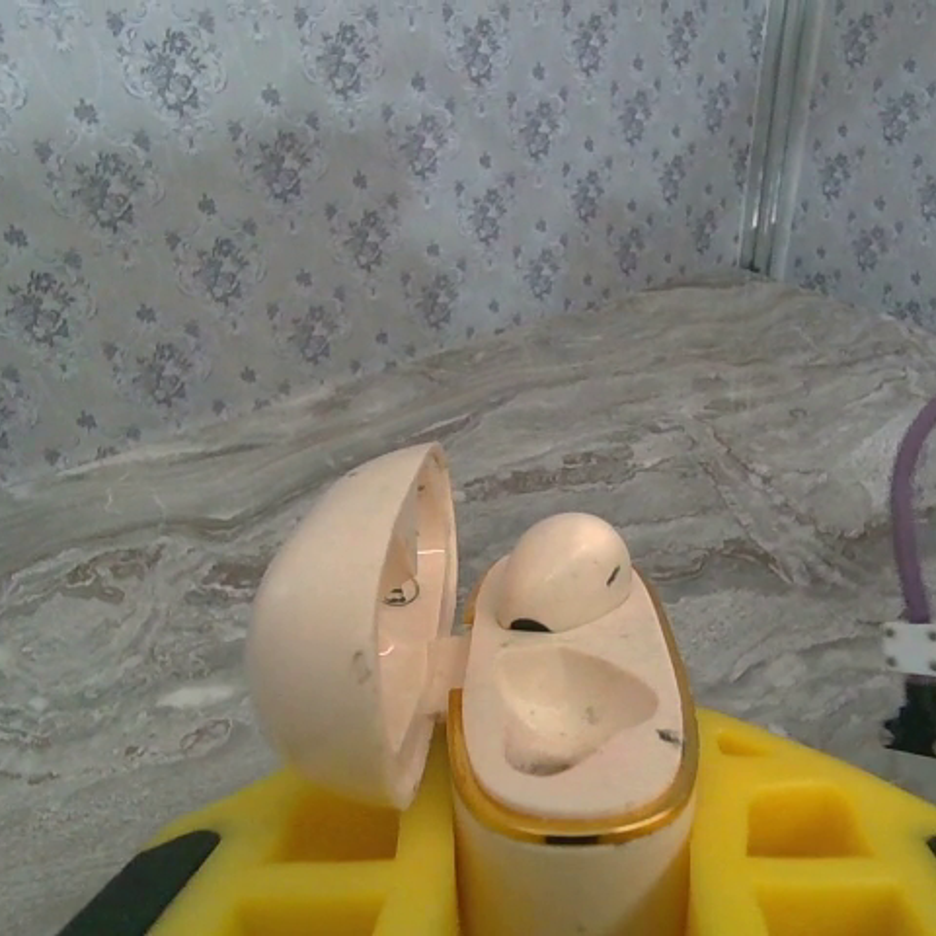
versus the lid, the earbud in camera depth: farther
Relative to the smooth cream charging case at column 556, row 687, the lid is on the left in the image.
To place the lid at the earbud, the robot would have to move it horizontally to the right in the image.
